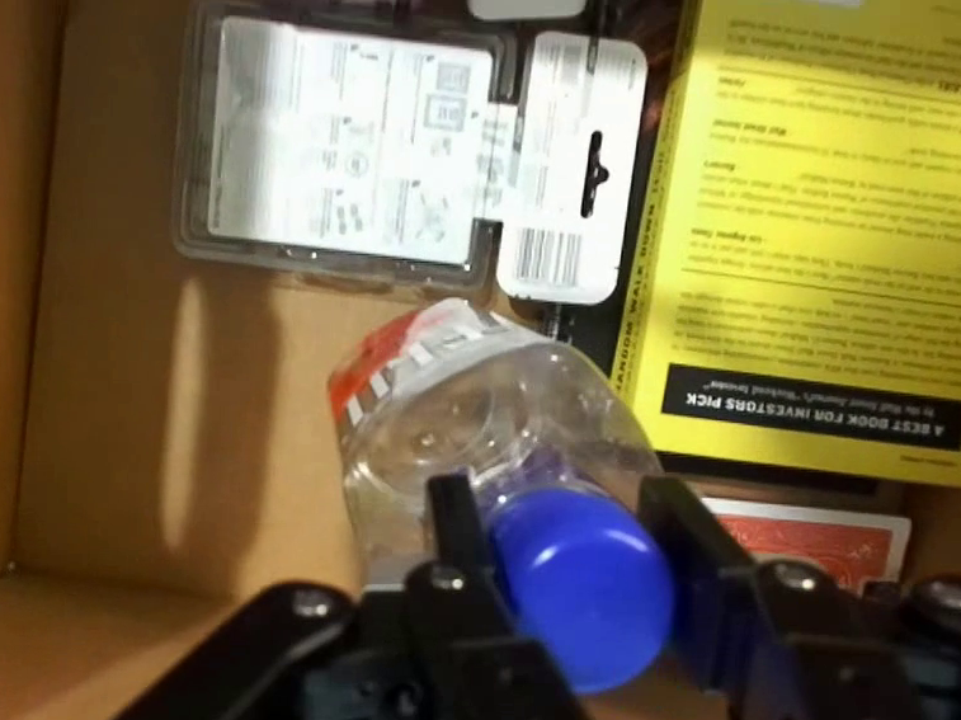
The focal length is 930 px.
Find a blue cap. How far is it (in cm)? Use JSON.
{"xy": [589, 600], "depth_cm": 15.3}
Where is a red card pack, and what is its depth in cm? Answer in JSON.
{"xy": [832, 541], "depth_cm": 39.4}
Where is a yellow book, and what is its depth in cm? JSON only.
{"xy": [849, 222], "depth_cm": 34.9}
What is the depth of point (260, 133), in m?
0.35
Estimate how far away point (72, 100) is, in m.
0.37
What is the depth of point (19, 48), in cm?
33.0
